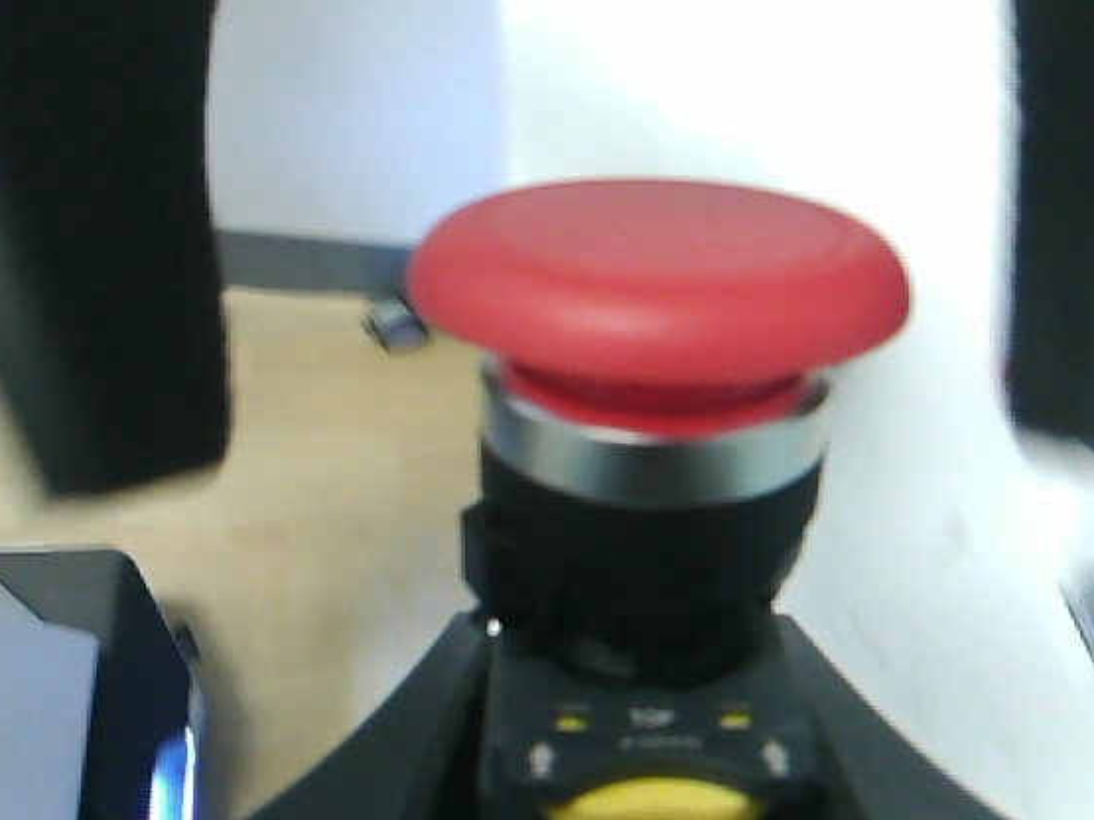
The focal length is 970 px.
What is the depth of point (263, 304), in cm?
114.6
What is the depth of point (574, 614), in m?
0.09
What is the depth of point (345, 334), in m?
1.16
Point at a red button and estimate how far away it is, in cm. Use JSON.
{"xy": [655, 306], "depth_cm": 7.1}
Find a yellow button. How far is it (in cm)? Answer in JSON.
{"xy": [637, 809], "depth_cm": 8.0}
